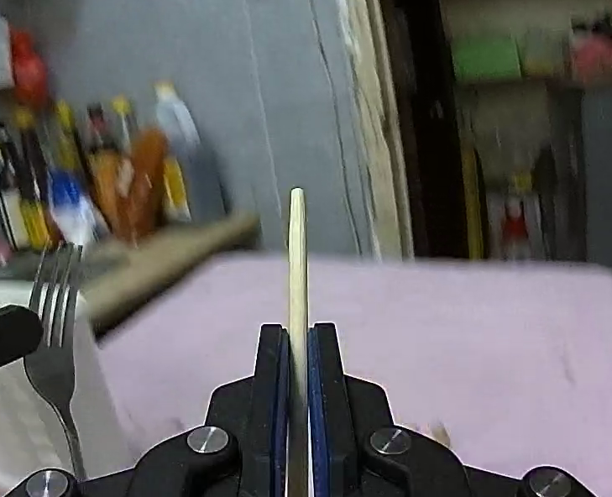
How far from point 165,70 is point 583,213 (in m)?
0.942

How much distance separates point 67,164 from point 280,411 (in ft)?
3.158

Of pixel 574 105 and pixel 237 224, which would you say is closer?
pixel 237 224

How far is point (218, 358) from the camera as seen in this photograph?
0.429 metres

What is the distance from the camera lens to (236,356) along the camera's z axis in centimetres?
42.6

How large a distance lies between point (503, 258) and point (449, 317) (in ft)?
4.403

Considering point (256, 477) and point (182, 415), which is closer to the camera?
point (256, 477)

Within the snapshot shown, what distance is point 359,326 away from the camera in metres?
0.441

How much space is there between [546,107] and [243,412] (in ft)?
6.641

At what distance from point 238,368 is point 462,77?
163.3cm

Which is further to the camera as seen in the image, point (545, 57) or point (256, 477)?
point (545, 57)

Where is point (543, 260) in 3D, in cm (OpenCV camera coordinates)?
(80.6, 5.3, 162.5)

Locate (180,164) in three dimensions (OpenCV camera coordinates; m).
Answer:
(-0.205, -0.135, 0.818)

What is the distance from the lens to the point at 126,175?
2.738 ft

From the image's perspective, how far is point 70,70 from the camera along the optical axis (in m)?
0.981

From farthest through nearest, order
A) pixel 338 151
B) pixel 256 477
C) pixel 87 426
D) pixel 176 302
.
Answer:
1. pixel 338 151
2. pixel 176 302
3. pixel 87 426
4. pixel 256 477

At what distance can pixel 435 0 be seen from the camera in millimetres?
1373

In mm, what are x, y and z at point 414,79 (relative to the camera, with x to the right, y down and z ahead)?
(328, -502, 1466)

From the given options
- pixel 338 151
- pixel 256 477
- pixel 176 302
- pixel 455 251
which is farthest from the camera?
pixel 455 251

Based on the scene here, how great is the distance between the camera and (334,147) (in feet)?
2.685

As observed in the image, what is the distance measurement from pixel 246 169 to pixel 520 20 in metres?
1.469

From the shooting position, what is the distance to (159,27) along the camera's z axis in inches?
33.76

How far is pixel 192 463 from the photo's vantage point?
0.247 feet
